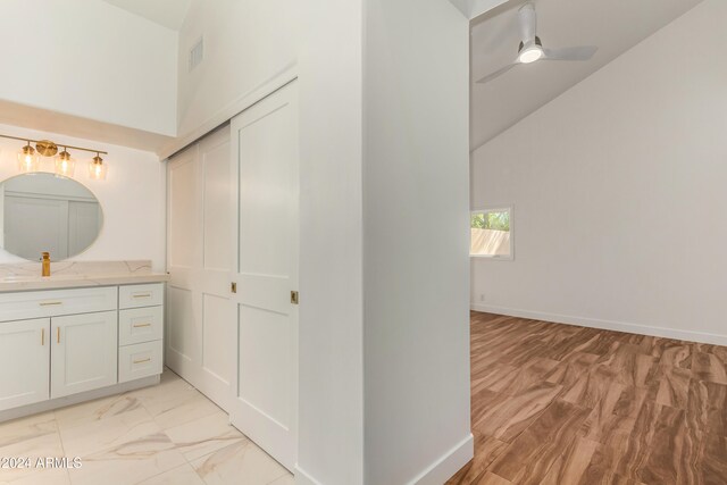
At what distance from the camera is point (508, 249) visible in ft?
18.0

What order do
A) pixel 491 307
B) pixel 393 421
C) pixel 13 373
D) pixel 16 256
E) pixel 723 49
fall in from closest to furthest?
1. pixel 393 421
2. pixel 13 373
3. pixel 16 256
4. pixel 723 49
5. pixel 491 307

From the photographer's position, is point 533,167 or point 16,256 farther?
point 533,167

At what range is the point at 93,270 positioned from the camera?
298 cm

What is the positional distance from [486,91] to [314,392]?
405 cm

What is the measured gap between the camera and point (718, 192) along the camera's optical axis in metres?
3.76

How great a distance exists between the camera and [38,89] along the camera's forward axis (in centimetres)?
231

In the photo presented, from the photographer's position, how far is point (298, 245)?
168cm

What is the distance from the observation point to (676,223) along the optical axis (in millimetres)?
4008

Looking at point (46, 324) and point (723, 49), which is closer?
point (46, 324)

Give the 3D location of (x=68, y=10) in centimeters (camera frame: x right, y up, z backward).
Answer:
(-217, 171, -241)

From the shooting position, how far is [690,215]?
3.93 meters

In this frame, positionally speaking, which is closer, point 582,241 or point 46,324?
point 46,324

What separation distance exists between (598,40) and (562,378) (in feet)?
12.7

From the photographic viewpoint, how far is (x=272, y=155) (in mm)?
1921

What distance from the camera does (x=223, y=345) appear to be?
7.93 feet

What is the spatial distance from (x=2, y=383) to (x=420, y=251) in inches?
112

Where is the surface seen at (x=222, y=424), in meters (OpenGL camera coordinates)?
(-0.95, -1.22, -2.20)

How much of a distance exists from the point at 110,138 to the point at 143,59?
2.45 feet

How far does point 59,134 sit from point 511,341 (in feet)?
16.6

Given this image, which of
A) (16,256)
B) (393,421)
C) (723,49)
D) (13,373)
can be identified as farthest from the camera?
(723,49)

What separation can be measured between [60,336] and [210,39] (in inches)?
96.6

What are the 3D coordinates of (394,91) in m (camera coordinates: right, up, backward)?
(0.13, 0.64, -1.39)
